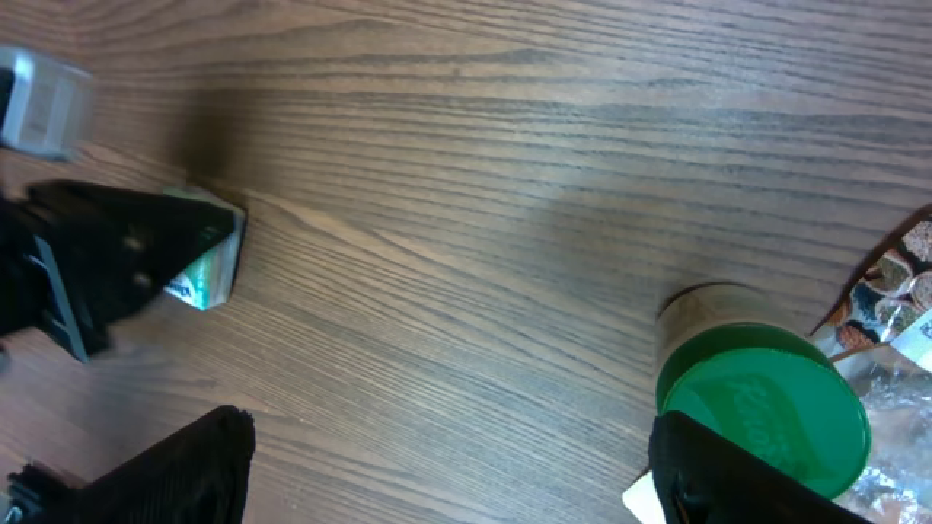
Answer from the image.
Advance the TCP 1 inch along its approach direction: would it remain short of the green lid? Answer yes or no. yes
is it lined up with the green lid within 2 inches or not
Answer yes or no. no
